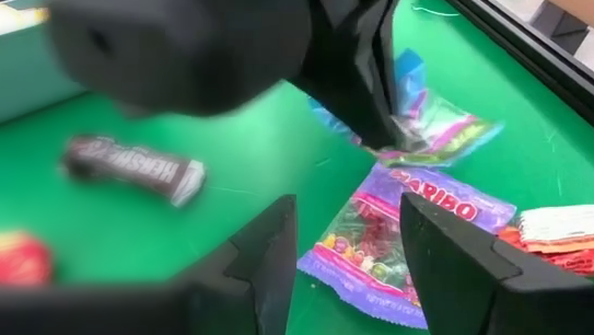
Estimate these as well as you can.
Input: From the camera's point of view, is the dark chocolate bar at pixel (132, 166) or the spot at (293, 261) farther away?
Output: the dark chocolate bar at pixel (132, 166)
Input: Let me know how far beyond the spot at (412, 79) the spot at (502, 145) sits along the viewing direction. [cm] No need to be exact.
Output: approx. 3 centimetres
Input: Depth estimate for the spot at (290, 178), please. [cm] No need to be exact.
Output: approx. 21 centimetres
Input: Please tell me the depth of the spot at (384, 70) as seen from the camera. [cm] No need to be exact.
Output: approx. 16 centimetres
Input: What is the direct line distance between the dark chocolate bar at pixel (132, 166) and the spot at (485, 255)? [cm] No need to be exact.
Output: approx. 18 centimetres
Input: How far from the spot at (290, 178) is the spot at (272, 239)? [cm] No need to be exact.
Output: approx. 13 centimetres
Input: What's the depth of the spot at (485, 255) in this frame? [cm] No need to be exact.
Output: approx. 7 centimetres
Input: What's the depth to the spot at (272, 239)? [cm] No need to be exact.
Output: approx. 8 centimetres
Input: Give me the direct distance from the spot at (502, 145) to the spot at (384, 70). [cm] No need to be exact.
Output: approx. 11 centimetres
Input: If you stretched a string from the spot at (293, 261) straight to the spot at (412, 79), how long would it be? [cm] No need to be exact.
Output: approx. 13 centimetres
